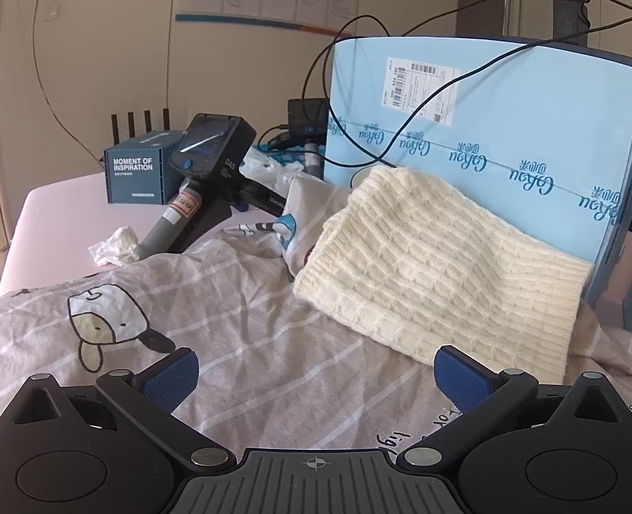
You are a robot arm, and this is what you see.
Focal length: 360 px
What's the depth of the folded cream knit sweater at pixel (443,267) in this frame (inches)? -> It's roughly 11.4 inches from the lens.
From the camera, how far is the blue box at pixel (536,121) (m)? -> Around 0.303 meters.
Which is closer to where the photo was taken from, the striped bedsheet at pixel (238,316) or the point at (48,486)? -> Should be the point at (48,486).
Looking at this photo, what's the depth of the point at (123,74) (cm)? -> Roughly 140.6 centimeters from the viewpoint.
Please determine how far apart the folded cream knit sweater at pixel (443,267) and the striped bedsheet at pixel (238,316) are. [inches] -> About 6.8 inches apart.
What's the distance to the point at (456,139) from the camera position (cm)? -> 39.8 centimeters or so.
